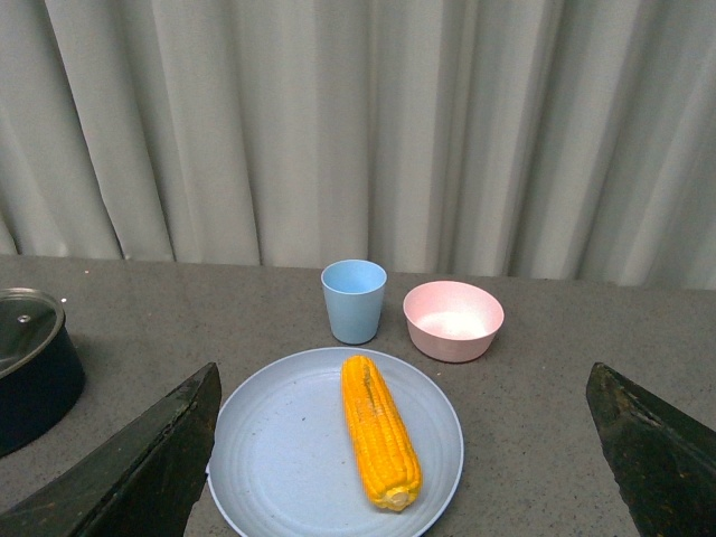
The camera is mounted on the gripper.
[request] Range to the corn at (380,431) in mm?
[reply] 373 millimeters.
[request] How much distance lies between the corn at (380,431) and the plate at (280,448), point to point in mm?
[reply] 106 millimeters.
[request] what is distance of the plate at (280,448) to the camera
Use mm.
[reply] 415 millimeters.
[request] What is the distance between the camera and the spot at (255,166) in mm?
[reply] 650 millimeters.
